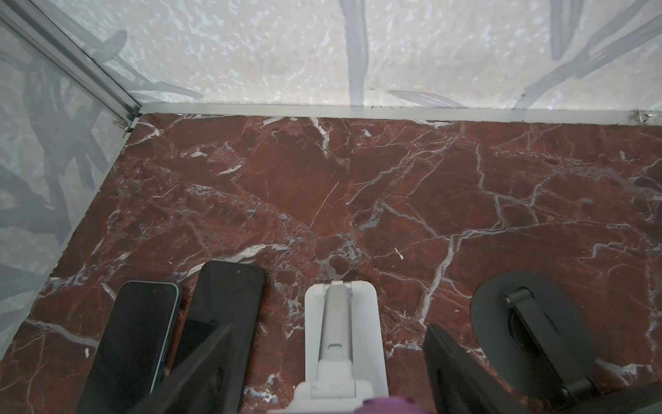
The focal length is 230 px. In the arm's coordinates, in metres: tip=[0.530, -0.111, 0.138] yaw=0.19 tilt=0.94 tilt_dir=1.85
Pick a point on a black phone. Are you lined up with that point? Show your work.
Black phone: at (132, 351)
Going straight down, the gripper lands at: (340, 337)
Gap right in the image ≈ -0.202 m
Gap up in the image ≈ -0.010 m
Image right, in the arm's axes = (cos(yaw), sin(yaw)) = (cos(0.19), sin(0.19)) = (0.982, 0.189)
Image up, in the arm's axes = (-sin(yaw), cos(yaw)) = (-0.189, 0.982)
Move = gap right * image right + gap up * image up = -0.202 * (0.982, 0.189) + (-0.010) * (-0.189, 0.982) = (-0.196, -0.048) m
Target = tip + move = (0.530, -0.111) + (-0.196, -0.048) = (0.334, -0.159) m
Distance to move = sqrt((-0.196)^2 + (-0.048)^2) = 0.202 m
Lined up (within 0.02 m)? 0.202 >= 0.02, so no
